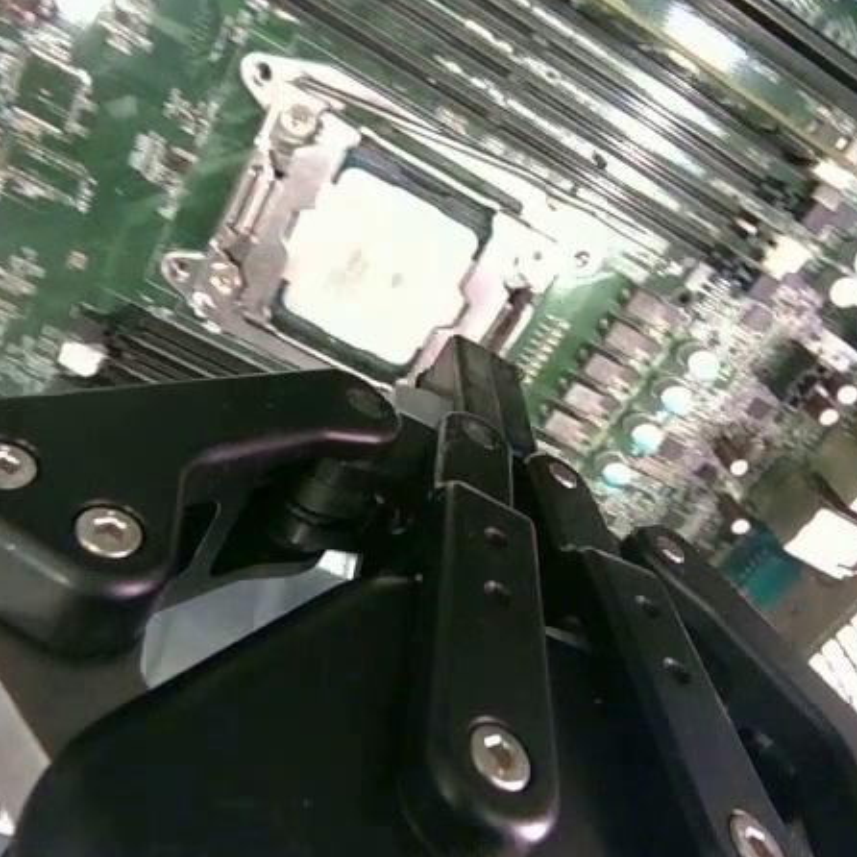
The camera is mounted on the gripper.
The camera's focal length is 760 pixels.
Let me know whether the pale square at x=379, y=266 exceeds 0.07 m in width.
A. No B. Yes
A
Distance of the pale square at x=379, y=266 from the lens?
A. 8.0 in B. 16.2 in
A
